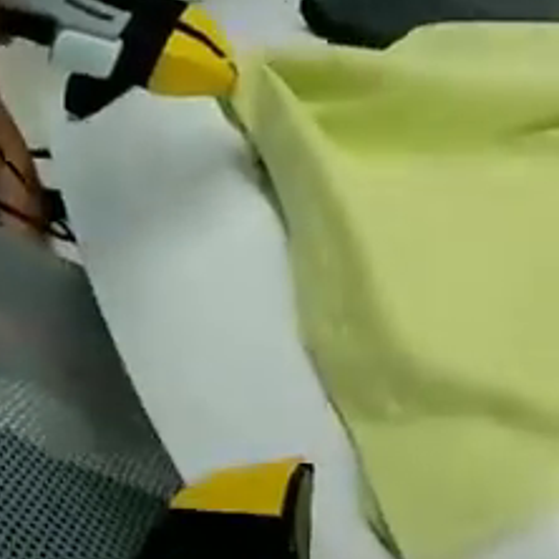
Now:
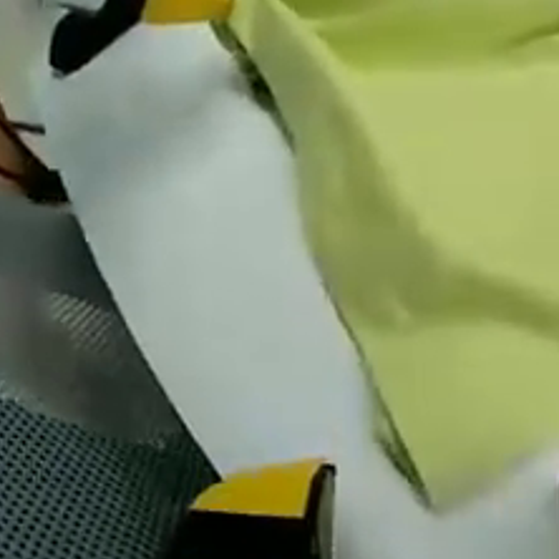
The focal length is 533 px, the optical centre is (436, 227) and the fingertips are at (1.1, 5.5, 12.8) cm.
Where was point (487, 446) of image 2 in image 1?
[465, 527]
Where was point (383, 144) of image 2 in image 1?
[372, 238]
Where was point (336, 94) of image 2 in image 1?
[329, 184]
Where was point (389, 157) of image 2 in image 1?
[376, 251]
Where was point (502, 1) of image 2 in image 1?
[498, 92]
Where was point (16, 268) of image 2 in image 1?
[27, 314]
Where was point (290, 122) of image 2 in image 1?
[286, 206]
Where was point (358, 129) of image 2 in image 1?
[349, 221]
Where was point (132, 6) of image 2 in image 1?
[139, 74]
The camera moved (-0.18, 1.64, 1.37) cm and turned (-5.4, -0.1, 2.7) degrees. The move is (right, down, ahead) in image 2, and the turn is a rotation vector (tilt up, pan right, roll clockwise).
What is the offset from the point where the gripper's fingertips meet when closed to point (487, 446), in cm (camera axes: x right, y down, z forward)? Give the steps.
Same point in image 1: (465, 527)
Lens distortion: too large to triangulate
Depth ≈ 13.4 cm
Right of the camera ≈ 1.4 cm
Down from the camera ≈ 5.9 cm
Offset = (right, down, depth) - fingertips = (1.4, 5.9, 13.4) - (1.1, 5.5, 12.8) = (0.3, 0.4, 0.6) cm
Would closing now pinch that exact spot? maybe
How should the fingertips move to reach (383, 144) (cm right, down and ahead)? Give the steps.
Same point in image 1: (372, 238)
Lens distortion: small
Corrected for the turn = (372, 238) rotated by (5.4, 0.1, -2.7) degrees = (372, 191)
Parallax in y = 191 - 144 = 47 px
Pixels from centre = 191 - 227 = -36 px
Depth = (focal length × move down - pixels from centre × move ahead) / parallax = (533 × 1.64 - (-36) × 1.37) / 47 = (874.12 - (-49.32)) / 47 = 923.44 / 47 = 19.6 cm
Right of the camera = (x - centre x) × depth / focal length = (383 - 436) × 19.6 / 533 = -1.9 cm
Down from the camera = (y - centre y) × depth / focal length = (144 - 227) × 19.6 / 533 = -3.1 cm
Offset = (right, down, depth) - fingertips = (-1.9, -3.1, 19.6) - (1.1, 5.5, 12.8) = (-3.0, -8.6, 6.8) cm
Would closing now pinch that exact spot? no
